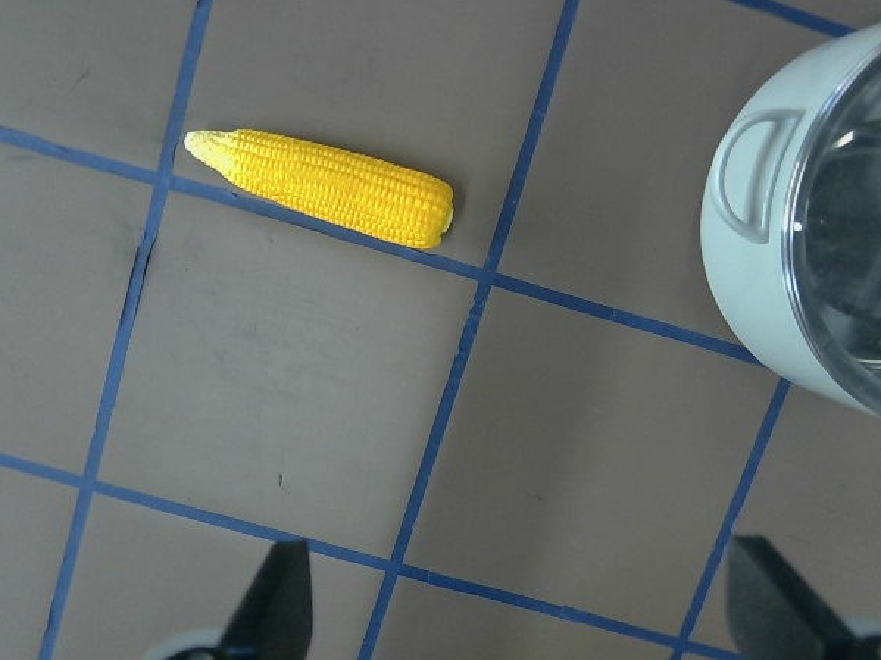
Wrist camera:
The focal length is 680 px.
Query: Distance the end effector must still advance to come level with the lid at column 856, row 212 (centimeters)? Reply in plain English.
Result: The forward distance from the fingertips along the gripper's pointing direction to the lid at column 856, row 212 is 30.2 centimeters.
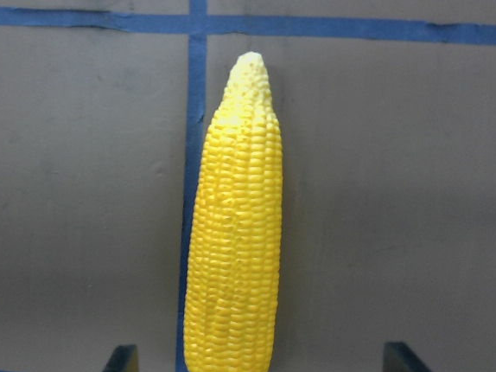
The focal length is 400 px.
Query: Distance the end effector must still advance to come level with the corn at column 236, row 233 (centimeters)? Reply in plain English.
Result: The forward distance from the fingertips along the gripper's pointing direction to the corn at column 236, row 233 is 4.1 centimeters.
